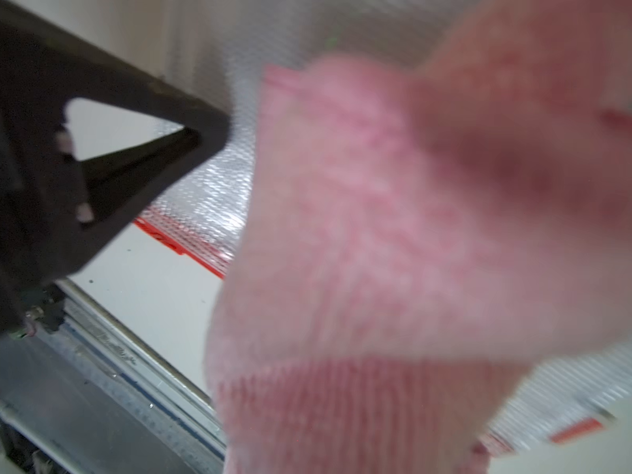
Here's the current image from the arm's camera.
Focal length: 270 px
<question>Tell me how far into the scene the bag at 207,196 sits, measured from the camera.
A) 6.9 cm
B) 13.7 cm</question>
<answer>B</answer>
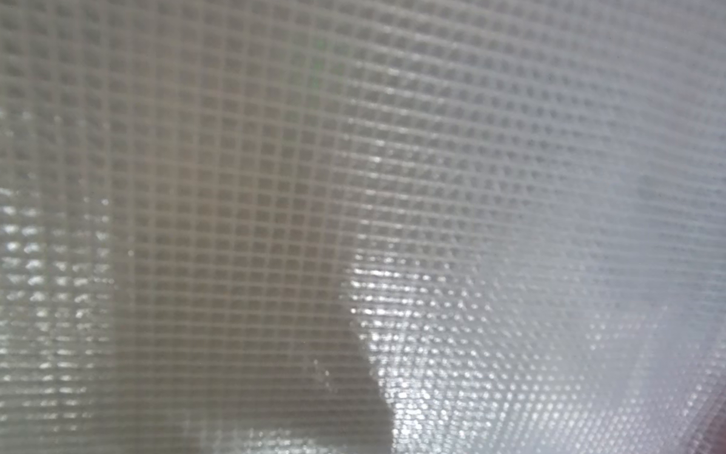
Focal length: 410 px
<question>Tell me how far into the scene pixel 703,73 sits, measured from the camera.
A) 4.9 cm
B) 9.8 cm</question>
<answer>B</answer>
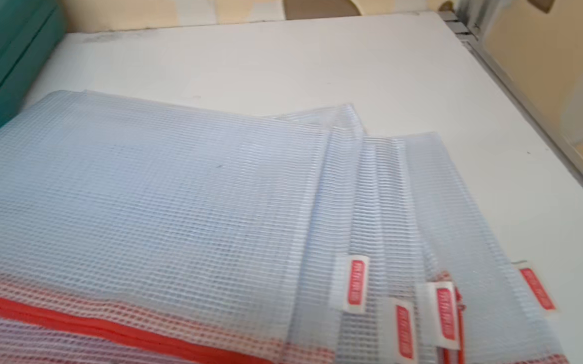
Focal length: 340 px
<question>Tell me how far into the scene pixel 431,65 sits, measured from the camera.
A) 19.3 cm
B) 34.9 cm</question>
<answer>B</answer>
